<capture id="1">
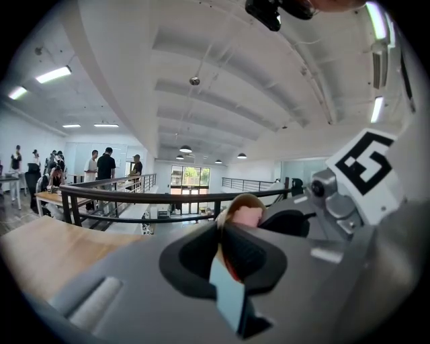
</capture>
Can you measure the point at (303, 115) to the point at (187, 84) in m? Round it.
approx. 4.8 m
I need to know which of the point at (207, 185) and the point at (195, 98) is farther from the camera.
the point at (207, 185)
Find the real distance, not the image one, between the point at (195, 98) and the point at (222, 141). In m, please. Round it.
approx. 3.9 m
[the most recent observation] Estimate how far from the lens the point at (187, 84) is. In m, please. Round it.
approx. 2.6 m
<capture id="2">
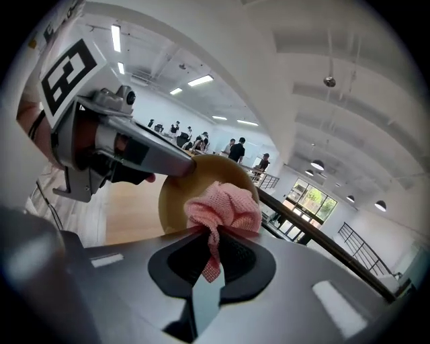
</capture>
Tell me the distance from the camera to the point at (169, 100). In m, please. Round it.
approx. 5.2 m
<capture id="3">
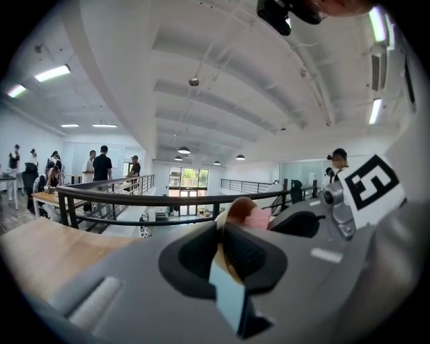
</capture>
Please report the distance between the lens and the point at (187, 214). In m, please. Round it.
approx. 8.9 m
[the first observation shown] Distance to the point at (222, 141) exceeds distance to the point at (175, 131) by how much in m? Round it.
approx. 1.2 m
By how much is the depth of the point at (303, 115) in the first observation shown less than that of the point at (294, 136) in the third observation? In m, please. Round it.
1.2 m
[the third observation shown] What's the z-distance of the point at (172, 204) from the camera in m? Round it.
approx. 0.8 m
